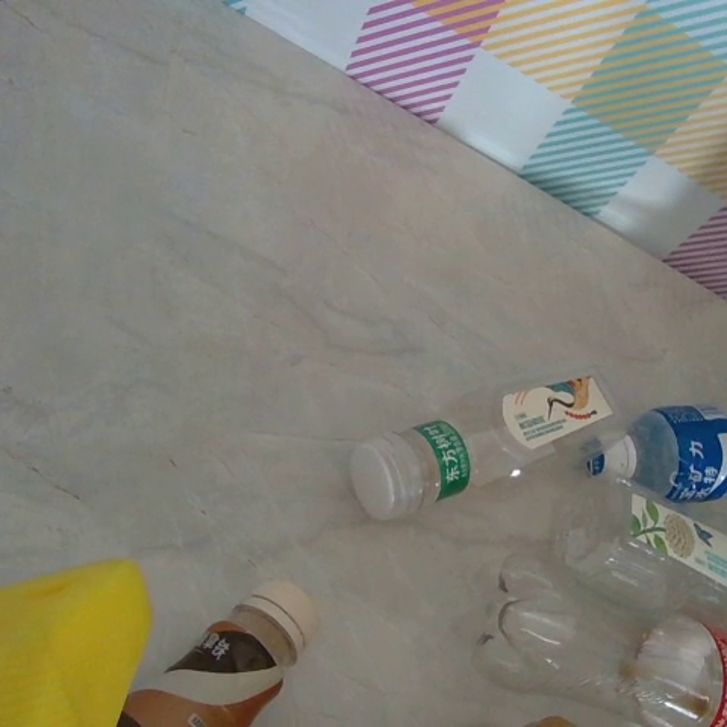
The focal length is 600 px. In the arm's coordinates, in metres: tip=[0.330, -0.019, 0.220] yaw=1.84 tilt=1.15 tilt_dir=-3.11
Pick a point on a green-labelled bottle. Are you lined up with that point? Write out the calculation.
Green-labelled bottle: pixel (479, 447)
Where the gripper would land if lowered vertically: (227, 706)
Error right in the image ~ 0.098 m
Error up in the image ~ 0.119 m
Image right, in the arm's axes = (cos(yaw), sin(yaw)) = (cos(1.84), sin(1.84)) = (-0.266, 0.964)
Image up, in the arm's axes = (-sin(yaw), cos(yaw)) = (-0.964, -0.266)
Move = error right * image right + error up * image up = 0.098 * (-0.266, 0.964) + 0.119 * (-0.964, -0.266) = (-0.141, 0.063) m
Target = tip + move = (0.330, -0.019) + (-0.141, 0.063) = (0.189, 0.044) m
Length of the move = sqrt((-0.141)**2 + 0.063**2) = 0.154 m
Lined up (within 0.02 m)? 0.154 >= 0.02, so no
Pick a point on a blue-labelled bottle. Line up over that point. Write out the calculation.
Blue-labelled bottle: pixel (691, 455)
Where the gripper would land if lowered vertically: (227, 706)
Error right in the image ~ 0.249 m
Error up in the image ~ 0.147 m
Image right, in the arm's axes = (cos(yaw), sin(yaw)) = (cos(1.84), sin(1.84)) = (-0.266, 0.964)
Image up, in the arm's axes = (-sin(yaw), cos(yaw)) = (-0.964, -0.266)
Move = error right * image right + error up * image up = 0.249 * (-0.266, 0.964) + 0.147 * (-0.964, -0.266) = (-0.208, 0.201) m
Target = tip + move = (0.330, -0.019) + (-0.208, 0.201) = (0.122, 0.182) m
Length of the move = sqrt((-0.208)**2 + 0.201**2) = 0.289 m
Already lined up (within 0.02 m)? 0.289 >= 0.02, so no
